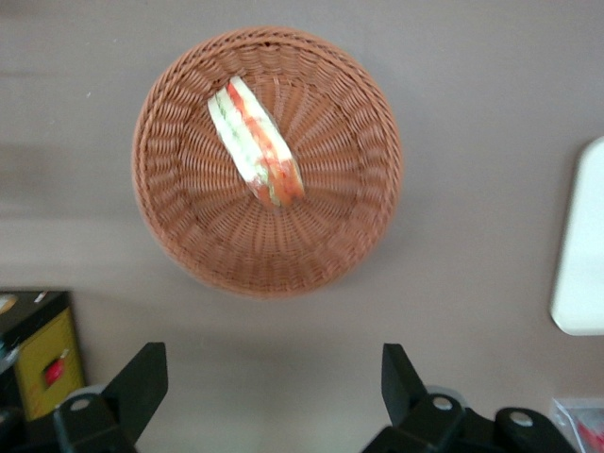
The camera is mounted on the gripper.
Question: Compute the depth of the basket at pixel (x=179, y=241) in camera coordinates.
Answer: Around 42.9 cm.

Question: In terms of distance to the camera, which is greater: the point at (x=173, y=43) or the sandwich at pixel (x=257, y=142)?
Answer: It would be the point at (x=173, y=43).

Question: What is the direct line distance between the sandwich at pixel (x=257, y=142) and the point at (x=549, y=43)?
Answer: approx 36.1 cm

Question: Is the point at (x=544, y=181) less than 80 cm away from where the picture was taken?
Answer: yes

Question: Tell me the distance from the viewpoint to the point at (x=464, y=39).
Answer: Roughly 41.7 cm.

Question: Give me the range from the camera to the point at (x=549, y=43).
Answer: Looks like 42.0 cm.

